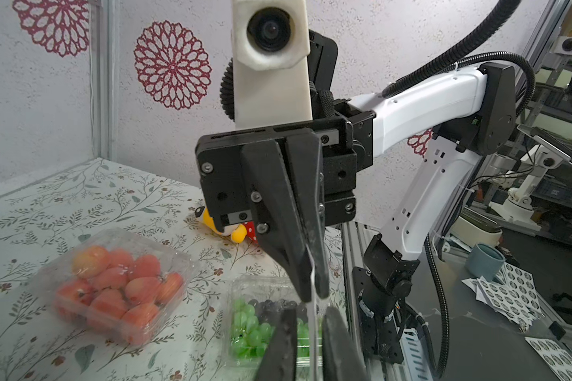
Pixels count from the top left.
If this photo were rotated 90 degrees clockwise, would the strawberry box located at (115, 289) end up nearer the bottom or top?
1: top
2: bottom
1: top
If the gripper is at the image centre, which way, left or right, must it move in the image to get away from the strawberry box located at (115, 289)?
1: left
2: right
2: right
